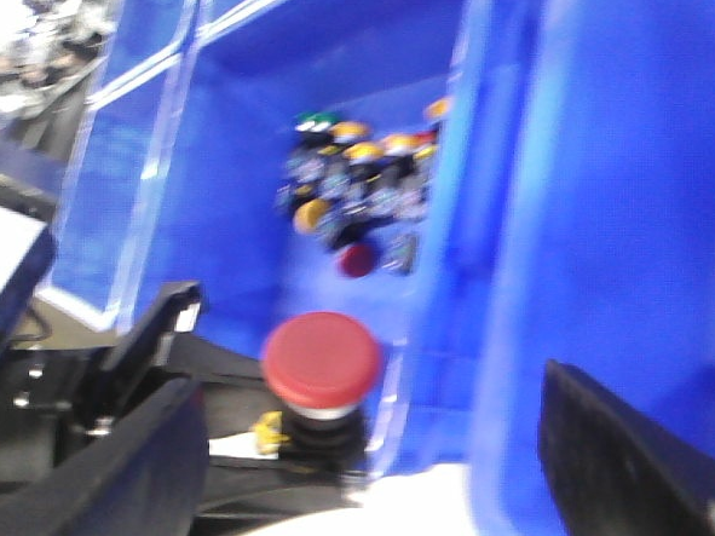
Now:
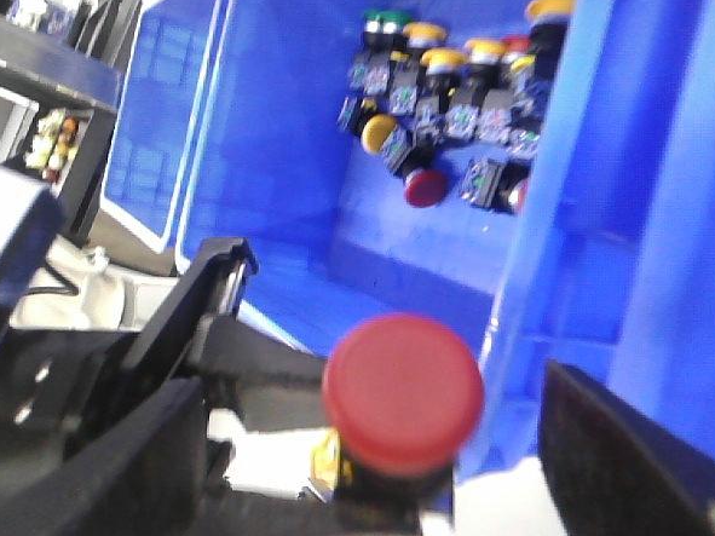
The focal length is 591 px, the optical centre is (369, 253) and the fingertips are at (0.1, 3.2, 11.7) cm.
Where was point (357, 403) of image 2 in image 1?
[286, 369]
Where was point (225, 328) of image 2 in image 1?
[184, 342]
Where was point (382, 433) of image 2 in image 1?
[304, 387]
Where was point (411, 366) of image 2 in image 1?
[326, 344]
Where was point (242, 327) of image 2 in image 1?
[198, 341]
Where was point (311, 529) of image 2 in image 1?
[257, 483]
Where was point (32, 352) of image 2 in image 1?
[21, 363]
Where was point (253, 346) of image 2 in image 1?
[207, 355]
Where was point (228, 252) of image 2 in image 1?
[185, 291]
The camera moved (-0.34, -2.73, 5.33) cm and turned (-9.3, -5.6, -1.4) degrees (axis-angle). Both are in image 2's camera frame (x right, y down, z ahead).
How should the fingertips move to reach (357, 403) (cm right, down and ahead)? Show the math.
In image 1: (286, 369)
Lens distortion: small
Without the rotation = (286, 369) rotated by (9.3, 5.6, 1.4) degrees = (344, 270)
Shift in y = 270 - 403 = -133 px
Pixels from centre = 270 - 253 = 17 px
Depth = (focal length × move down - pixels from centre × move ahead) / shift = (591 × (-2.73) - 17 × 5.33) / (-133) = (-1613.43 - 90.61) / (-133) = -1704.04 / (-133) = 12.8 cm
Right of the camera = (x - centre x) × depth / focal length = (357 - 369) × 12.8 / 591 = -0.3 cm
Down from the camera = (y - centre y) × depth / focal length = (403 - 253) × 12.8 / 591 = 3.2 cm
Offset = (right, down, depth) - fingertips = (-0.3, 3.2, 12.8) - (0.1, 3.2, 11.7) = (-0.4, 0.0, 1.1) cm
Between the fingers? maybe
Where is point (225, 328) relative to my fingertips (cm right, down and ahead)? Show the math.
In image 1: (184, 342)
Lens distortion: small
Without the rotation = (184, 342) rotated by (9.3, 5.6, 1.4) degrees = (247, 241)
Shift in y = 241 - 328 = -87 px
Pixels from centre = 241 - 253 = -12 px
Depth = (focal length × move down - pixels from centre × move ahead) / shift = (591 × (-2.73) - (-12) × 5.33) / (-87) = (-1613.43 - (-63.96)) / (-87) = -1549.47 / (-87) = 17.8 cm
Right of the camera = (x - centre x) × depth / focal length = (225 - 369) × 17.8 / 591 = -4.3 cm
Down from the camera = (y - centre y) × depth / focal length = (328 - 253) × 17.8 / 591 = 2.3 cm
Offset = (right, down, depth) - fingertips = (-4.3, 2.3, 17.8) - (0.1, 3.2, 11.7) = (-4.4, -0.9, 6.1) cm
Between the fingers? no
